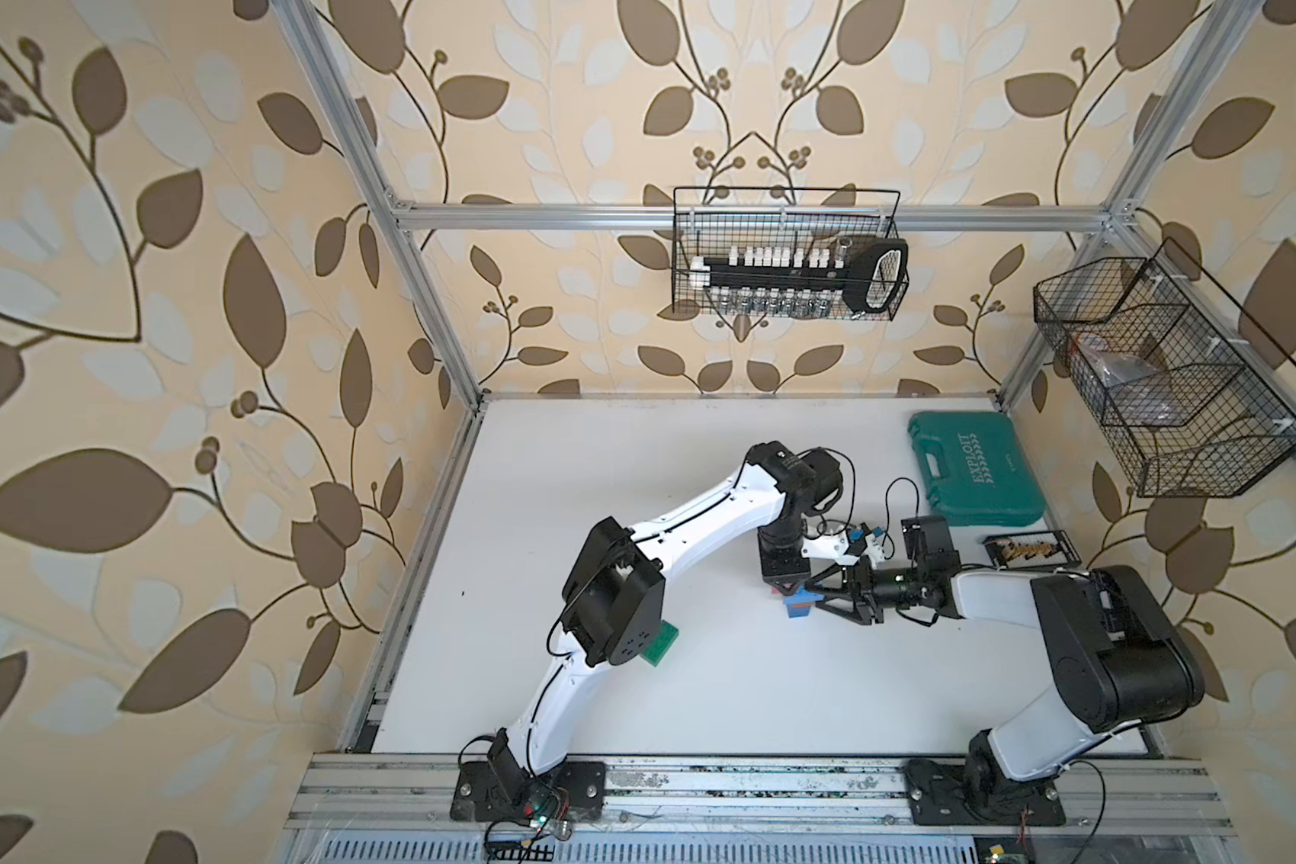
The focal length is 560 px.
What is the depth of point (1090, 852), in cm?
70.9
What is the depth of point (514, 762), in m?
0.644
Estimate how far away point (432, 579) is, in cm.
97.7
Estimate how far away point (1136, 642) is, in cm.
48.6
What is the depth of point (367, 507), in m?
0.911
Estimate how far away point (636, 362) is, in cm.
119.4
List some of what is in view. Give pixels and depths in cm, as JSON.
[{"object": "dark green lego brick", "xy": [665, 635], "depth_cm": 88.2}, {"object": "aluminium front rail", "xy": [325, 795], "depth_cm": 76.5}, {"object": "plastic bag in basket", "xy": [1135, 390], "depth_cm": 71.0}, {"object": "back wire basket", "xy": [707, 222], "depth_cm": 92.6}, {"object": "green plastic tool case", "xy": [976, 470], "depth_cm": 103.6}, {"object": "black socket tool set", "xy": [855, 275], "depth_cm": 84.8}]
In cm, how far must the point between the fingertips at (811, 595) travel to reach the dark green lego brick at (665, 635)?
23.7
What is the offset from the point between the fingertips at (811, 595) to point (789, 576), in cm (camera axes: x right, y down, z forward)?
-5.3, -5.7, -12.6
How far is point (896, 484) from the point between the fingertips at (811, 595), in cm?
21.7
